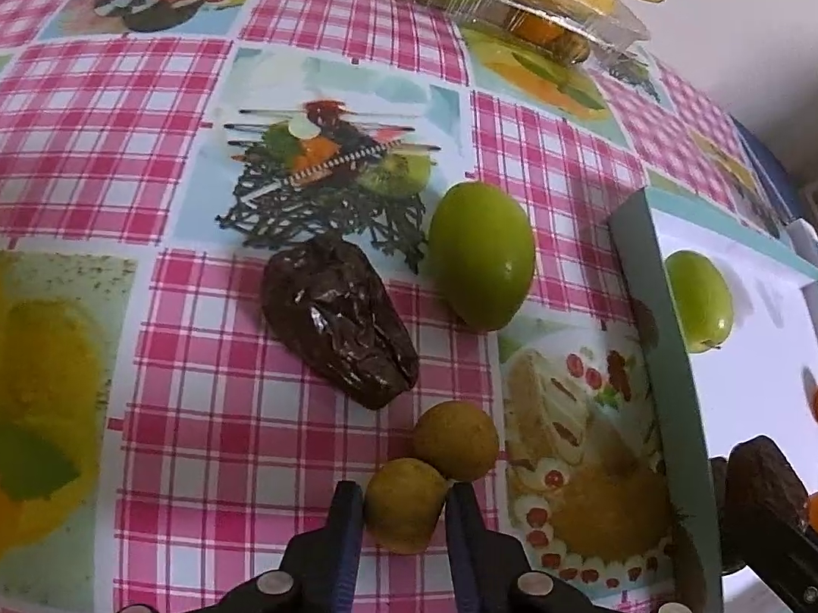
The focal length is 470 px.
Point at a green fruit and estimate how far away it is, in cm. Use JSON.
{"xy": [481, 236], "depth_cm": 14.6}
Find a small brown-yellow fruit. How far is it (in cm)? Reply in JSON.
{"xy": [456, 435], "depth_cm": 13.1}
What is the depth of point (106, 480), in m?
0.114
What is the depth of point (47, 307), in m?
0.121
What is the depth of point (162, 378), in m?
0.129
